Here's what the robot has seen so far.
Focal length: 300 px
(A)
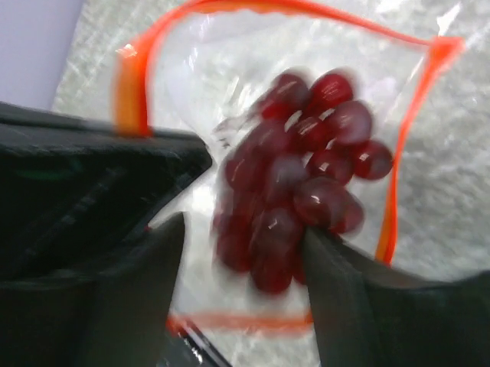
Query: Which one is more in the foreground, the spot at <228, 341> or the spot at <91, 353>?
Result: spot at <91, 353>
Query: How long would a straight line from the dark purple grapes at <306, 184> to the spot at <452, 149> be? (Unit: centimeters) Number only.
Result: 18.8
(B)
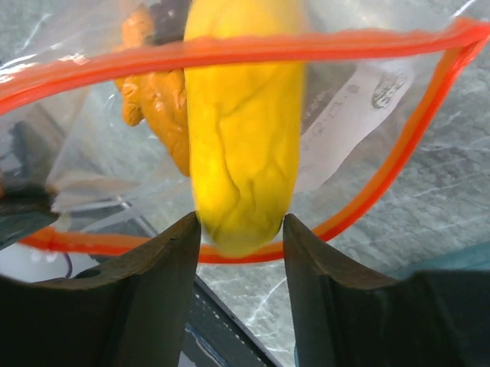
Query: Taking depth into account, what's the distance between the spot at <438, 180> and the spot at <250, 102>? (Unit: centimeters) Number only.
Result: 19.9
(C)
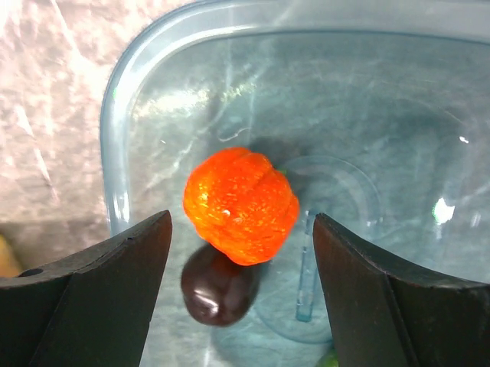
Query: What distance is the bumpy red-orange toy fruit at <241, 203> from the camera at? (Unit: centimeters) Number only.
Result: 17.4
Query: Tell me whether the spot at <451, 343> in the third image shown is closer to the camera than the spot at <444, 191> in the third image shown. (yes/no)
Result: yes
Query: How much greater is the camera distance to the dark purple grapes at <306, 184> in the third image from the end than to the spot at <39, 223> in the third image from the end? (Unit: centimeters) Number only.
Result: 3.6
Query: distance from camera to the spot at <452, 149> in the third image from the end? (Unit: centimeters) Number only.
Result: 24.8
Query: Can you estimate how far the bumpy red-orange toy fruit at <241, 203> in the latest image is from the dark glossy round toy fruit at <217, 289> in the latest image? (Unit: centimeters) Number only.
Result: 8.0
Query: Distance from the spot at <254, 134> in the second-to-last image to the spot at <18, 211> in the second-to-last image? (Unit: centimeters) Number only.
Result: 8.8
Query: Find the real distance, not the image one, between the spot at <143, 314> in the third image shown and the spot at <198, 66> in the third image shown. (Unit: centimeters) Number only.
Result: 17.5
